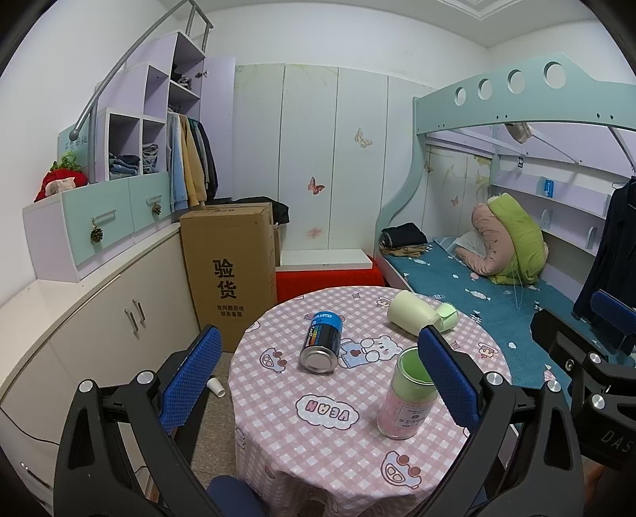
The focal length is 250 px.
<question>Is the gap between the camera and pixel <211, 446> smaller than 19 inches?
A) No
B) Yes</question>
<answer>A</answer>
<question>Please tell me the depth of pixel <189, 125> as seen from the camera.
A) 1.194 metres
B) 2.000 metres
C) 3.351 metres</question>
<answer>A</answer>
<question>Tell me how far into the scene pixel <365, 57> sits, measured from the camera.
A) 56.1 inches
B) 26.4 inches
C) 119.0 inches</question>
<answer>A</answer>
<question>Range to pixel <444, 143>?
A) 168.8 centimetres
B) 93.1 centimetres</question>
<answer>A</answer>
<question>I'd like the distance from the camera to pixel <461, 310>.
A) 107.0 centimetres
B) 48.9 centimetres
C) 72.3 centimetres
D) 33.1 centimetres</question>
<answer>A</answer>
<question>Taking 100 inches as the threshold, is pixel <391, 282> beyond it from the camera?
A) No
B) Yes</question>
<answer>A</answer>
